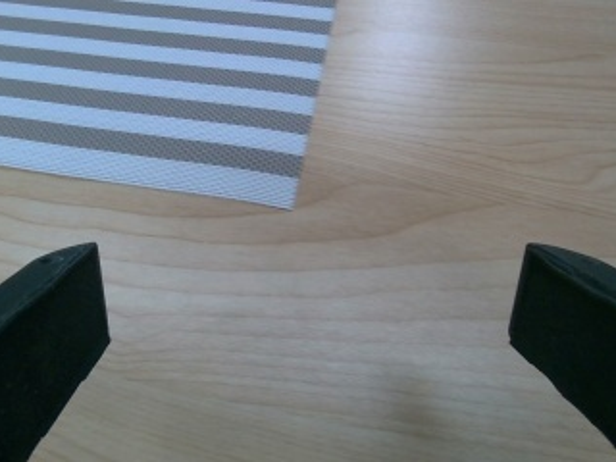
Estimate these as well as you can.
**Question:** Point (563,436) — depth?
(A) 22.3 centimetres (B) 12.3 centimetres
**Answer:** B

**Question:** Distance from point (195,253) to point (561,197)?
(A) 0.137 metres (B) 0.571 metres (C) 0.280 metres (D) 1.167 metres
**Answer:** A

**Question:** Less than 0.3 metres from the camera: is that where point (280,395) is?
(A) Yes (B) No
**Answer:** A

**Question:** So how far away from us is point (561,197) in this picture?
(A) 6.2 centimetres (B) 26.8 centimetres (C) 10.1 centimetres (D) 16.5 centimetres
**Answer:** D

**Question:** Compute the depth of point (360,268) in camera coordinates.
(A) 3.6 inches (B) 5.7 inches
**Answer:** B

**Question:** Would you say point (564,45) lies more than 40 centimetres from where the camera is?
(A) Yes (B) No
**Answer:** B

